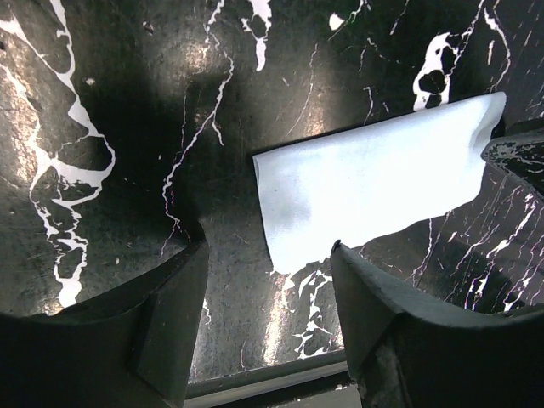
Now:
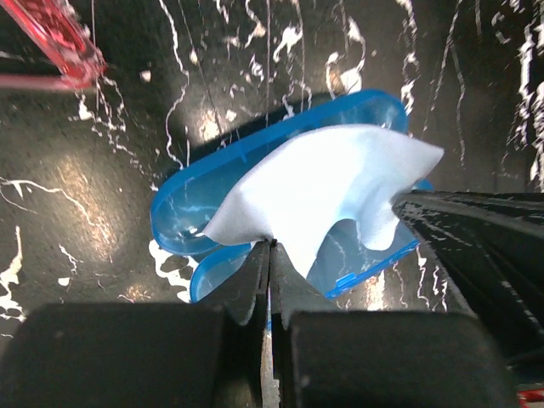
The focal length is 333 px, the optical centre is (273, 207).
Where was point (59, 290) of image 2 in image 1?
[322, 31]
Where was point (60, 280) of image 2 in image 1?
[332, 18]
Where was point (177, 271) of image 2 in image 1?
[428, 95]
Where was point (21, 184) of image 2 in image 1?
out of view
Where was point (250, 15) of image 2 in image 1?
out of view
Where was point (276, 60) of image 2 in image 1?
out of view
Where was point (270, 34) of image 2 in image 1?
out of view
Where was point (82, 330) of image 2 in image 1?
on the gripper
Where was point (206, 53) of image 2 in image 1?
out of view
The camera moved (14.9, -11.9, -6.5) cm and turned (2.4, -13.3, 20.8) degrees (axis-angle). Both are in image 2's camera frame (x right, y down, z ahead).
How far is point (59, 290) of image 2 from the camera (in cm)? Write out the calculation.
In image 1: (322, 31)
Lens distortion: small
Corrected for the turn = (322, 31) rotated by (-2.4, 13.3, -20.8) degrees = (335, 22)
Parallax in x = 335 - 59 = 276 px
Pixels from centre = 335 - 273 = 62 px
Depth = (focal length * move right - pixels from centre * move ahead) / parallax = (333 * 14.9 - 62 * (-6.5)) / 276 = (4961.7 - (-403)) / 276 = 5364.7 / 276 = 19.4 cm
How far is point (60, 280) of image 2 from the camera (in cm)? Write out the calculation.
In image 1: (332, 18)
Lens distortion: small
Corrected for the turn = (332, 18) rotated by (-2.4, 13.3, -20.8) degrees = (340, 5)
Parallax in x = 340 - 60 = 280 px
Pixels from centre = 340 - 273 = 67 px
Depth = (focal length * move right - pixels from centre * move ahead) / parallax = (333 * 14.9 - 67 * (-6.5)) / 280 = (4961.7 - (-435.5)) / 280 = 5397.2 / 280 = 19.3 cm
